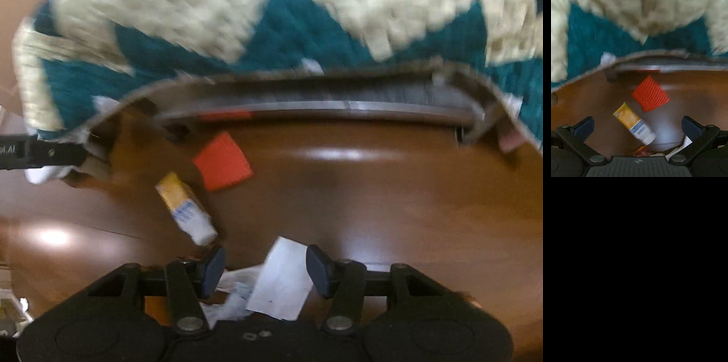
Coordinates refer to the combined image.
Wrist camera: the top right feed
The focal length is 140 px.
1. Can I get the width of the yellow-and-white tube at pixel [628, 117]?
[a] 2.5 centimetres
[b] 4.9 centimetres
b
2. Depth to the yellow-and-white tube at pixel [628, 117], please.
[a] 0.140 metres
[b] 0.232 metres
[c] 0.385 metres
c
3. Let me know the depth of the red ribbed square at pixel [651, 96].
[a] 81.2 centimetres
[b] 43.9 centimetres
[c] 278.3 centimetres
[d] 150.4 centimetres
b
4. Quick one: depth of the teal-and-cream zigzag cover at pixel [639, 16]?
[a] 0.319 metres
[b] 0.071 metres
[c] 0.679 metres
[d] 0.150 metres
d
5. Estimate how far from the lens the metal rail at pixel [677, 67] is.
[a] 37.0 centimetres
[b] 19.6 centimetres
a
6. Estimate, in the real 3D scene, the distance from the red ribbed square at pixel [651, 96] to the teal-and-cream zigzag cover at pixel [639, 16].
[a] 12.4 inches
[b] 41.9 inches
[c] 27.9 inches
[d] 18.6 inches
a
